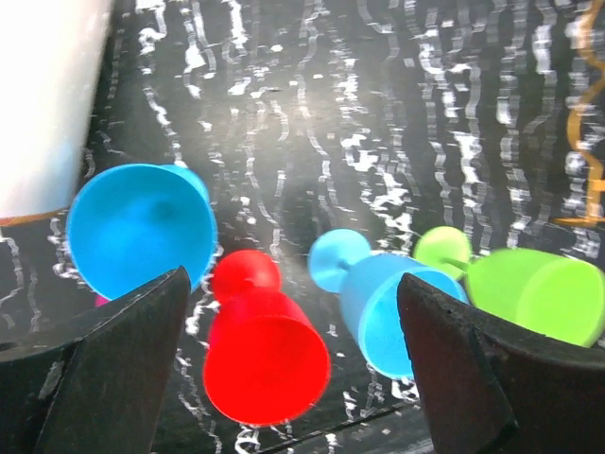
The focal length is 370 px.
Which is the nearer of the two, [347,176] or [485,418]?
[485,418]

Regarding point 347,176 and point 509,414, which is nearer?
point 509,414

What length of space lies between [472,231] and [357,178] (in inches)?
6.45

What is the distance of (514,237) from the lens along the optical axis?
0.463 m

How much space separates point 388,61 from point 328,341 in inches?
12.54

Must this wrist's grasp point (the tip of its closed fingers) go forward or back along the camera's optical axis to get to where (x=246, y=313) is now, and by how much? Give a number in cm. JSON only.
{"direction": "forward", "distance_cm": 9.7}

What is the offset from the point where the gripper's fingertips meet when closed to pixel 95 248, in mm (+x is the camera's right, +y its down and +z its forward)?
(-122, -7, 78)

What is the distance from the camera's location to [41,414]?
64 mm

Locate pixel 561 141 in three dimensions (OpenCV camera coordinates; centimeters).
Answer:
(32.7, -10.8, 44.9)

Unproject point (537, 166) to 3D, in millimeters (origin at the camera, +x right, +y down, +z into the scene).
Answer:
(296, -77, 449)

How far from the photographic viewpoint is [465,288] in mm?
459

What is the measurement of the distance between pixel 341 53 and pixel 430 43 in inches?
3.94

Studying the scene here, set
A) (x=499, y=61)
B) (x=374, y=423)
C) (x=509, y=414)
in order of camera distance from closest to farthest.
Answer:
(x=509, y=414), (x=499, y=61), (x=374, y=423)

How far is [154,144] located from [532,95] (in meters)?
0.426

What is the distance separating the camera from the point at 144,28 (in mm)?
333

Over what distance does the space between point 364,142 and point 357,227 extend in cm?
9.3

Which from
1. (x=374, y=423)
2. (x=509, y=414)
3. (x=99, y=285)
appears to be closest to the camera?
(x=509, y=414)

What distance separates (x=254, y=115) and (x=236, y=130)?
23mm

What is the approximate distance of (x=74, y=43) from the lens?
19.4 cm

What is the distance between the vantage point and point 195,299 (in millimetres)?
393

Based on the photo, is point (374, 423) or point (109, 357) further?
point (374, 423)

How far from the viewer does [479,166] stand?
0.432 metres

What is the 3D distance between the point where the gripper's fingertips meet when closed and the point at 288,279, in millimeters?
264

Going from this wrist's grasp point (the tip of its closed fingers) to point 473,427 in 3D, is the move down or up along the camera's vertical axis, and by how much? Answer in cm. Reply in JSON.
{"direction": "down", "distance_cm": 2.6}

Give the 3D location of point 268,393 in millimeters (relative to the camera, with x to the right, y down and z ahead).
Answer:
(-19, 119, 268)

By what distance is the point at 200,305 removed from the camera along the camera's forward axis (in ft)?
1.299

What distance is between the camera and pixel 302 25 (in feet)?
1.182
